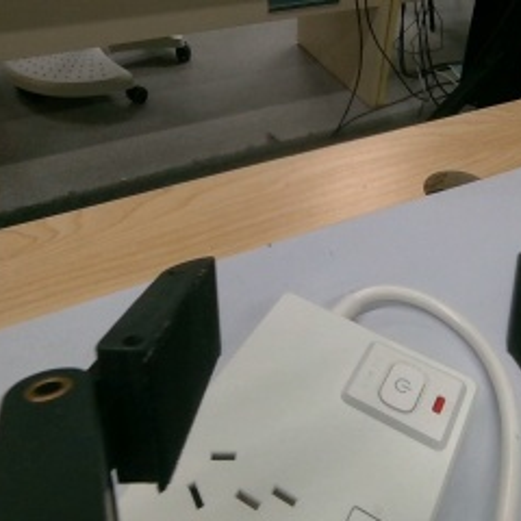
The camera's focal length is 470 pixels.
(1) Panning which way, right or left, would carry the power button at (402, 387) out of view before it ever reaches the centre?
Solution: left
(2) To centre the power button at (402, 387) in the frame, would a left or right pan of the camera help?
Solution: right
